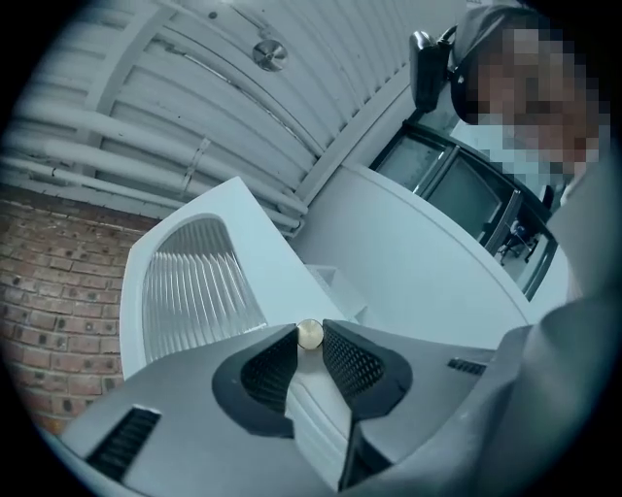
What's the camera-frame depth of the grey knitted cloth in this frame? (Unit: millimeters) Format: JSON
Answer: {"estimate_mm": null}
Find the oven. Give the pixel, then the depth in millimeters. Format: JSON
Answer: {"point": null, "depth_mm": null}
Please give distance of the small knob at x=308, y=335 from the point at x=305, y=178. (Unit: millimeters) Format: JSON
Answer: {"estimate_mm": 1688}
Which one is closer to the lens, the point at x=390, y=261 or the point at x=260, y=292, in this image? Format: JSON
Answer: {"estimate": "point at x=260, y=292"}
